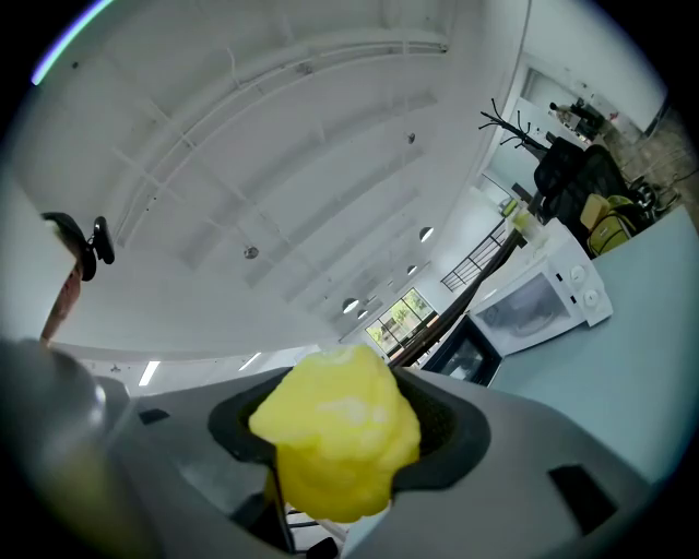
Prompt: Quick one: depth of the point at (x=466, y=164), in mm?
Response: 2966 mm.

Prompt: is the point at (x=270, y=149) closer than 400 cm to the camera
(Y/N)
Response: Y.

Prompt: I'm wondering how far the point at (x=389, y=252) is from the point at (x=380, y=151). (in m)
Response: 3.659 m.

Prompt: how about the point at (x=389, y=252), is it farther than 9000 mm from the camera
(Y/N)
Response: N.

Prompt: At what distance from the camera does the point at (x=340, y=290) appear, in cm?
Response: 576.8 cm.

